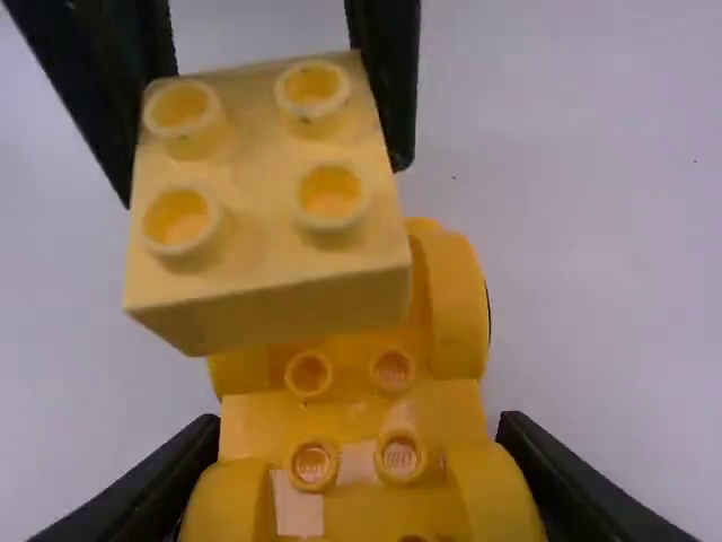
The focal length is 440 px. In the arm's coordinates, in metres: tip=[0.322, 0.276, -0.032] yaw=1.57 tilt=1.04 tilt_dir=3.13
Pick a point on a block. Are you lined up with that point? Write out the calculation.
Block: at (269, 239)
Going straight down, the gripper lands at: (365, 438)
Offset right in the picture ≈ -0.011 m
Offset up in the picture ≈ 0.008 m
Picture right, in the arm's axes = (cos(yaw), sin(yaw)) = (cos(1.57), sin(1.57)) = (0.001, 1.000)
Picture up, in the arm's axes = (-sin(yaw), cos(yaw)) = (-1.000, 0.001)
Move = offset right * picture right + offset up * picture up = -0.011 * (0.001, 1.000) + 0.008 * (-1.000, 0.001) = (-0.008, -0.011) m
New position = tip + move = (0.322, 0.276) + (-0.008, -0.011) = (0.314, 0.265) m
Distance to move = sqrt((-0.008)^2 + (-0.011)^2) = 0.014 m
Lined up (within 0.02 m)? 0.014 < 0.02, so yes
